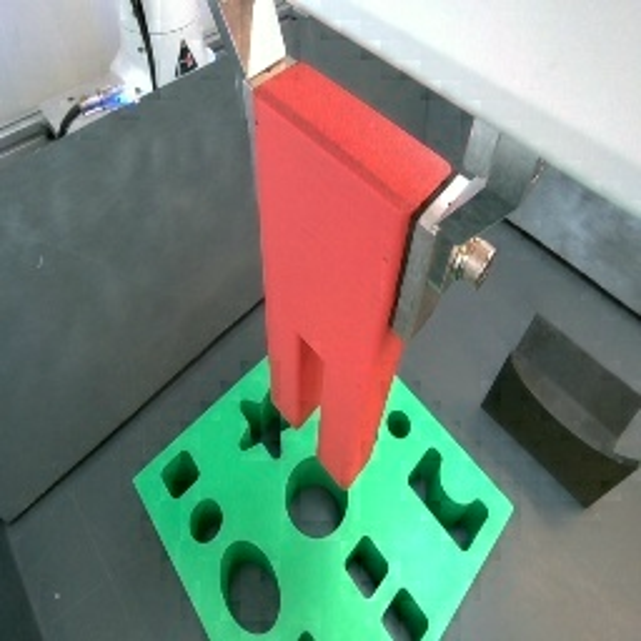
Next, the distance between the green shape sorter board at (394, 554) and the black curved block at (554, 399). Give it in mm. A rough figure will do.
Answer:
It comes to 251 mm.
